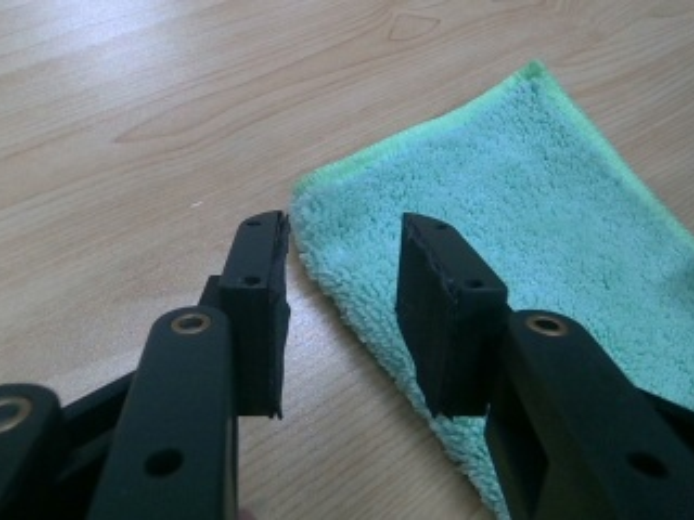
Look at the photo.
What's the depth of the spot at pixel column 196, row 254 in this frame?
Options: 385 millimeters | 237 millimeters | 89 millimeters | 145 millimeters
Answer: 145 millimeters
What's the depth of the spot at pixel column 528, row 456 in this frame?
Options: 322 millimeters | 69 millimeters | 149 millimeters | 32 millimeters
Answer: 69 millimeters
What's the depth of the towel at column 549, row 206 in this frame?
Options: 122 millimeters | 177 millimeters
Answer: 177 millimeters
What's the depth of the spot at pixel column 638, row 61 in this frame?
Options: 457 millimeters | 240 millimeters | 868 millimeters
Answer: 240 millimeters
